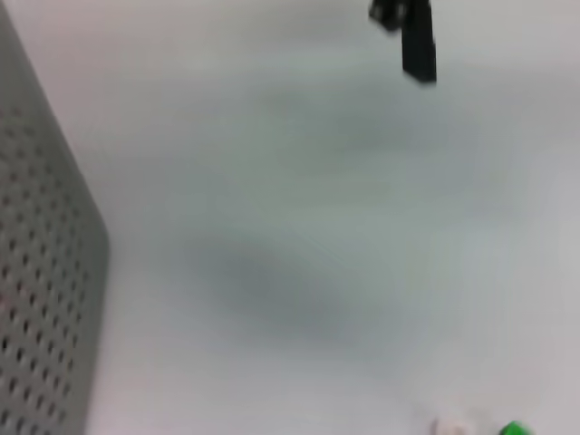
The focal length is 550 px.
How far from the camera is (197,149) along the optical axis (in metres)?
0.332

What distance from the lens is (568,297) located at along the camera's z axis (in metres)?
0.272

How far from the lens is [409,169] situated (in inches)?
12.57

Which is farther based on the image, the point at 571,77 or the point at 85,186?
the point at 571,77

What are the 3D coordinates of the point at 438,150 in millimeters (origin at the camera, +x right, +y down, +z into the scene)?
(91, -41, 326)

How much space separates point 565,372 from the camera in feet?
0.828

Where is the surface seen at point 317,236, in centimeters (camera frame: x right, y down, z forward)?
(1.8, 0.9, 29.6)

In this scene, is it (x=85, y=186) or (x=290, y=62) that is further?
(x=290, y=62)

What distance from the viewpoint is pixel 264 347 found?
0.862ft

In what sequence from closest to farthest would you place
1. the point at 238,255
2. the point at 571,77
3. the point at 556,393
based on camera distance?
the point at 556,393, the point at 238,255, the point at 571,77

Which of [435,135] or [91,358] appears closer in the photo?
[91,358]

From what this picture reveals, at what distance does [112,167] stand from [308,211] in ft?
0.390

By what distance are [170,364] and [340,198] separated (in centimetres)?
12.6

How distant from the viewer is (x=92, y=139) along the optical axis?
33.9 cm

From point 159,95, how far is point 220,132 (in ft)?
0.175

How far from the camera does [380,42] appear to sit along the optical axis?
15.05 inches

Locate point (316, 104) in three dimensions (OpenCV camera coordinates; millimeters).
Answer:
(21, -74, 351)

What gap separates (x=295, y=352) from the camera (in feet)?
0.856

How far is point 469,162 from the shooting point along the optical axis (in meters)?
0.321

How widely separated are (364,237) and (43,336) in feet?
0.535

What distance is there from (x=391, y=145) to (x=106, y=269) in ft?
0.578

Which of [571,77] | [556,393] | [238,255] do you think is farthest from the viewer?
[571,77]

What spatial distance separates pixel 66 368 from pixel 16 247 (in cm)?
6.2
